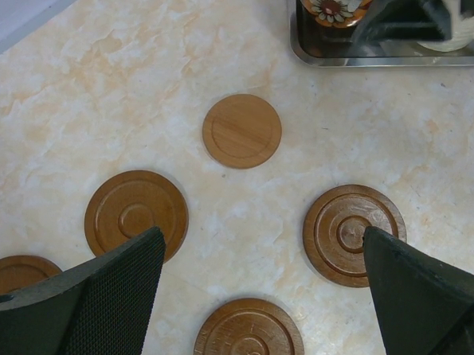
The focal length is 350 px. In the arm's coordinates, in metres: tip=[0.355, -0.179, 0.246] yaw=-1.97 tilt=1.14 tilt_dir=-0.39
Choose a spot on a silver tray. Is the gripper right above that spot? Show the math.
Silver tray: pixel (321, 52)
Where the gripper would land: (267, 266)
Offset right in the image ≈ 0.067 m
Offset up in the image ≈ 0.254 m
Image right, in the arm's axes = (cos(yaw), sin(yaw)) = (cos(-1.97), sin(-1.97)) = (-0.389, -0.921)
Image up, in the arm's axes = (-sin(yaw), cos(yaw)) = (0.921, -0.389)
Move = offset right · image right + offset up · image up = 0.067 · (-0.389, -0.921) + 0.254 · (0.921, -0.389) = (0.208, -0.161) m
Goal = tip + move = (0.355, -0.179) + (0.208, -0.161) = (0.563, -0.340) m
Length of the move = √(0.208² + (-0.161)²) = 0.263 m
Lined up (within 0.02 m)? 0.263 ≥ 0.02, so no
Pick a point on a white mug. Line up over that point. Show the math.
White mug: pixel (469, 27)
Where the gripper would land: (267, 266)
Offset right in the image ≈ 0.227 m
Offset up in the image ≈ 0.255 m
Image right, in the arm's axes = (cos(yaw), sin(yaw)) = (cos(-1.97), sin(-1.97)) = (-0.389, -0.921)
Image up, in the arm's axes = (-sin(yaw), cos(yaw)) = (0.921, -0.389)
Move = offset right · image right + offset up · image up = 0.227 · (-0.389, -0.921) + 0.255 · (0.921, -0.389) = (0.147, -0.308) m
Goal = tip + move = (0.355, -0.179) + (0.147, -0.308) = (0.502, -0.487) m
Length of the move = √(0.147² + (-0.308)²) = 0.341 m
Lined up before the move (within 0.02 m)? 0.341 ≥ 0.02, so no
